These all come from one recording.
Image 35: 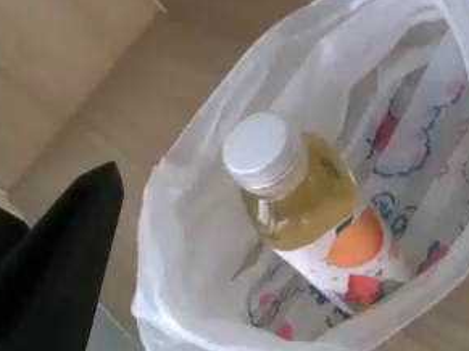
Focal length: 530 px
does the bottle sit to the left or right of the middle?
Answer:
right
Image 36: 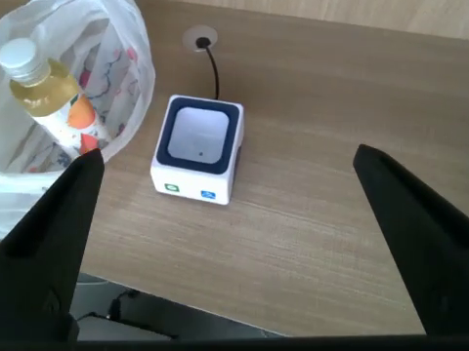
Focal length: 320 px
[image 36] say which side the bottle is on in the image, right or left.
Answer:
left
